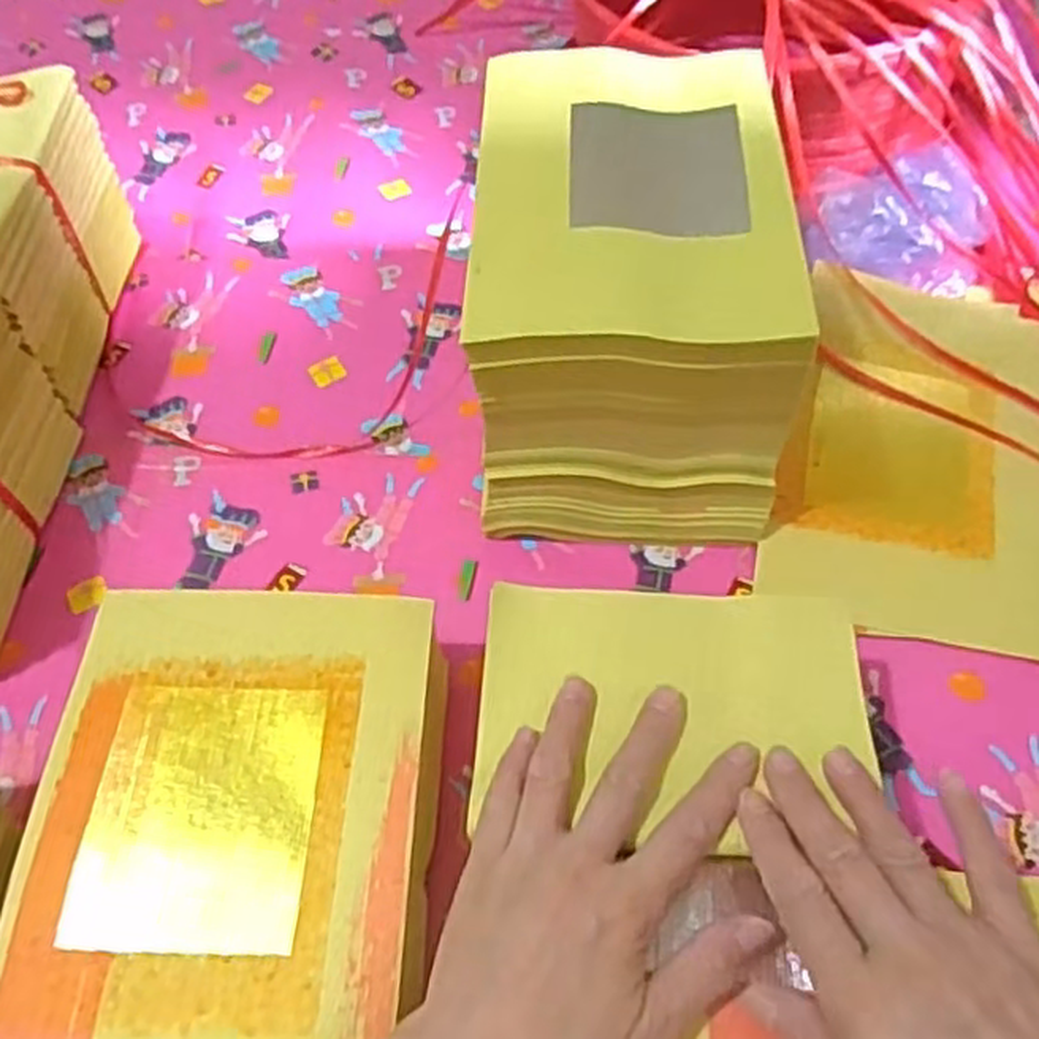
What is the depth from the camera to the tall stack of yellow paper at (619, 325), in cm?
51.6
